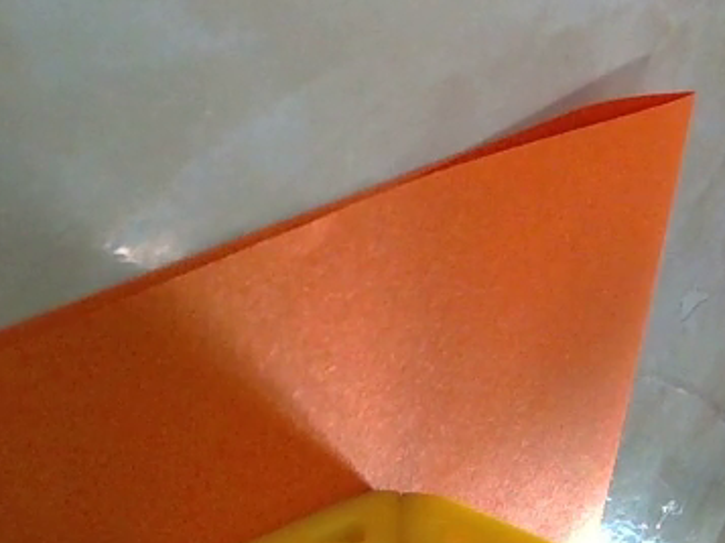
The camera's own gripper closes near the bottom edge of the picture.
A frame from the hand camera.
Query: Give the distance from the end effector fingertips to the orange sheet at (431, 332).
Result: Roughly 1.0in.
